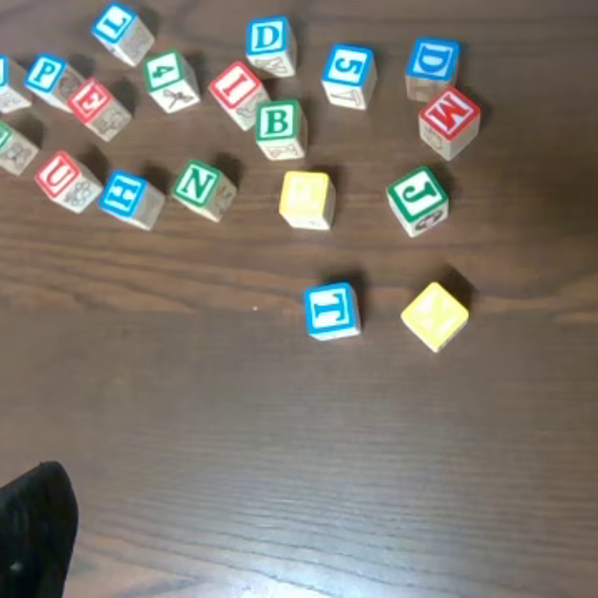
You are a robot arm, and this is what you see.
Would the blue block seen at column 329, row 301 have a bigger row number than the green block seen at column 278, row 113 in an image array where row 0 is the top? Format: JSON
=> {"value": "yes"}
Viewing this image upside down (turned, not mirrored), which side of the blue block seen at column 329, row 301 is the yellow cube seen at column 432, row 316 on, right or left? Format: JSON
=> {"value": "left"}
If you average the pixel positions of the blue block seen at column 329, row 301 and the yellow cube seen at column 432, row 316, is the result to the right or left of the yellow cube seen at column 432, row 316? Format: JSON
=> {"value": "left"}
